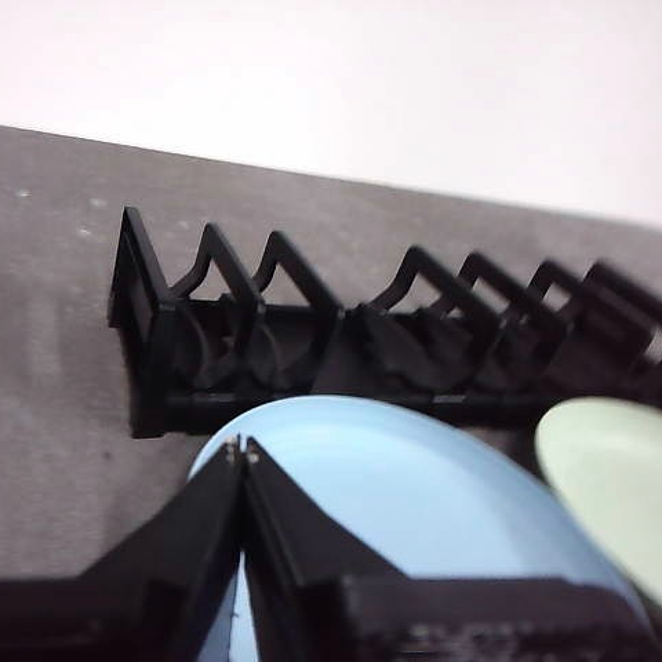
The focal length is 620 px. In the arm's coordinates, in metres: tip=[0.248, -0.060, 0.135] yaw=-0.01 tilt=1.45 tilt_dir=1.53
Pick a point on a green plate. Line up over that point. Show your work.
Green plate: at (617, 477)
Going straight down, the gripper lands: below the picture
Gap right in the picture ≈ 0.270 m
Gap up in the picture ≈ 0.202 m
Picture right, in the arm's axes = (cos(yaw), sin(yaw)) = (cos(-0.01), sin(-0.01)) = (1.000, -0.010)
Picture up, in the arm's axes = (-sin(yaw), cos(yaw)) = (0.010, 1.000)
Move = gap right × picture right + gap up × picture up = 0.270 × (1.000, -0.010) + 0.202 × (0.010, 1.000) = (0.272, 0.199) m
Target = tip + move = (0.248, -0.060) + (0.272, 0.199) = (0.520, 0.139) m
Distance to move = √(0.272² + 0.199²) = 0.337 m
Lined up already (within 0.02 m)? 0.337 ≥ 0.02, so no
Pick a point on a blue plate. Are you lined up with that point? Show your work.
Blue plate: at (410, 483)
Going straight down, the gripper lands: below the picture
Gap right in the picture ≈ 0.123 m
Gap up in the picture ≈ 0.159 m
Picture right, in the arm's axes = (cos(yaw), sin(yaw)) = (cos(-0.01), sin(-0.01)) = (1.000, -0.010)
Picture up, in the arm's axes = (-sin(yaw), cos(yaw)) = (0.010, 1.000)
Move = gap right × picture right + gap up × picture up = 0.123 × (1.000, -0.010) + 0.159 × (0.010, 1.000) = (0.125, 0.158) m
Target = tip + move = (0.248, -0.060) + (0.125, 0.158) = (0.373, 0.098) m
Distance to move = √(0.125² + 0.158²) = 0.201 m
Lined up (within 0.02 m)? 0.201 ≥ 0.02, so no
